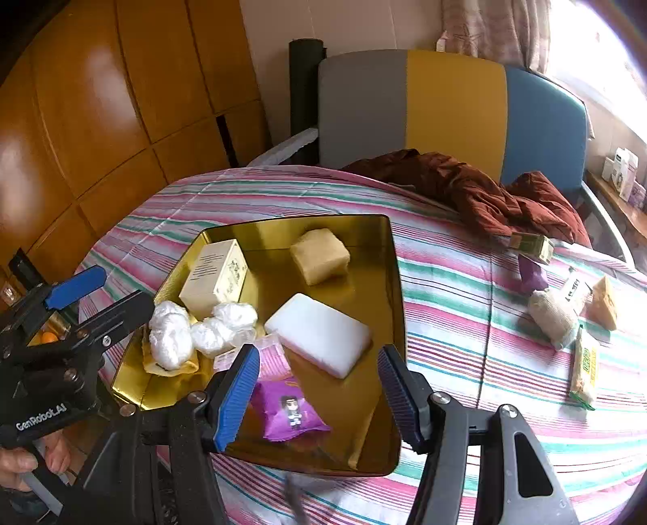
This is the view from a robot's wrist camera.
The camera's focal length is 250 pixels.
The estimated width of the yellow sponge at [320, 254] is 5.9 cm.
A straight line from the yellow sponge at [320, 254] to the purple sachet at [288, 416] would be 18.4 cm long.
